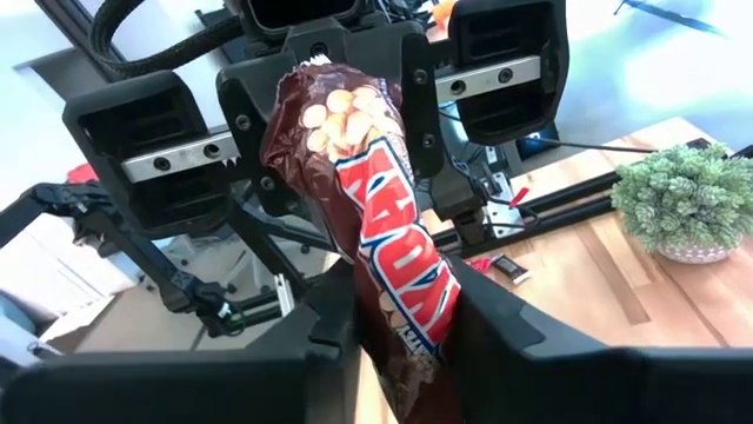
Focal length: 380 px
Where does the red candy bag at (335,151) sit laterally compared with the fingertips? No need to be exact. Left by 2 centimeters.
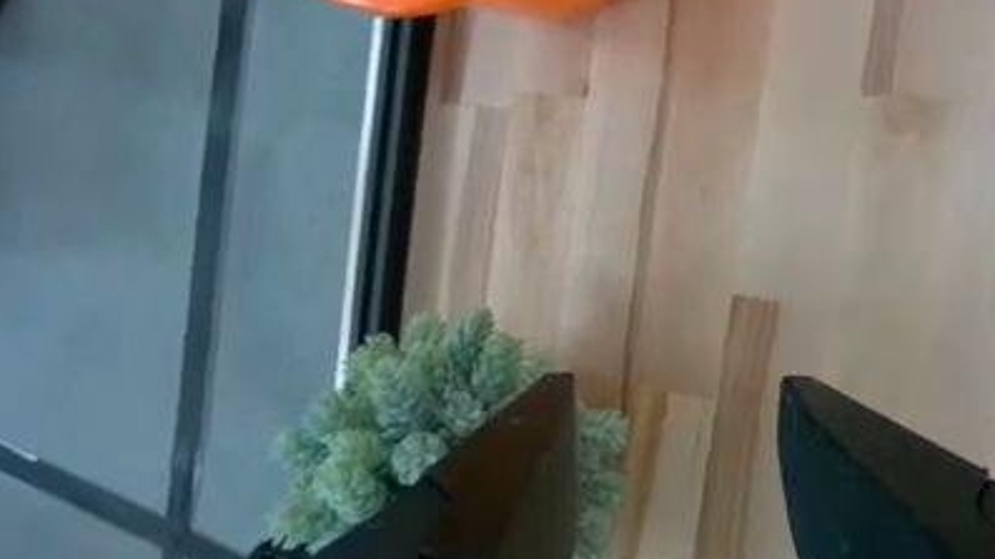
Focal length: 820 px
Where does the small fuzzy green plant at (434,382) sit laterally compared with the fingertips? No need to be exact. Left by 8 centimeters.
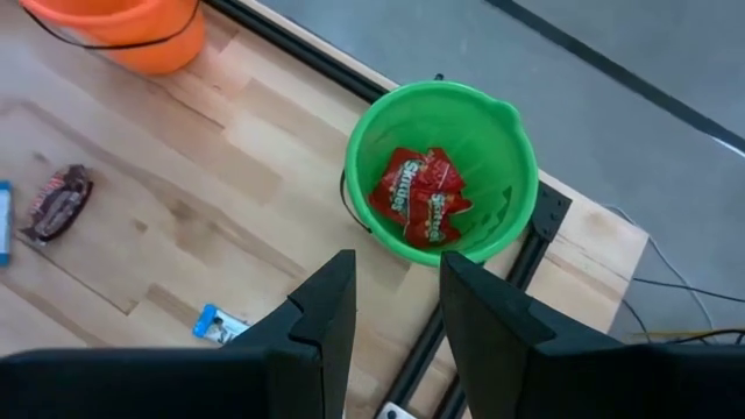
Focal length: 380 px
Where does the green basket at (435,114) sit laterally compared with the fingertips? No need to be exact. Right by 5 centimeters.
